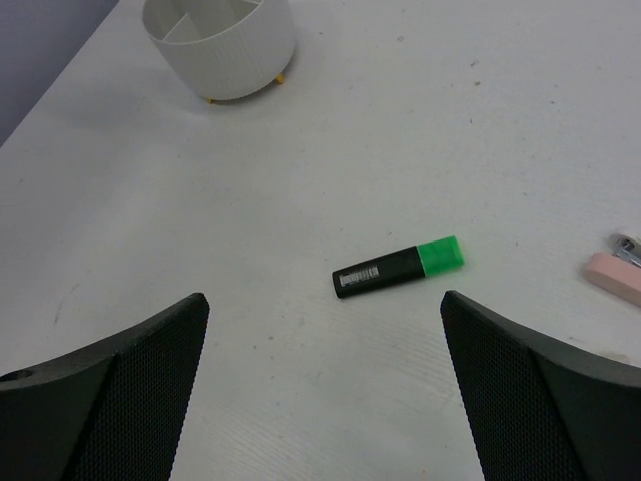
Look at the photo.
[request] sideways offset the pink eraser seen at <606, 271> vs gripper
Round it.
[reply] right by 19 cm
[request] How far sideways must you move the gripper to be aligned with the green highlighter seen at <428, 260>? Round it.
[reply] right by 8 cm
[request] Quick check: fingertips to the green highlighter seen at <428, 260>, along the approach axis, how far? Round it.
[reply] 11 cm
[request] Estimate the distance between the camera and the pink eraser seen at <606, 271>. Round it.
[reply] 27 cm
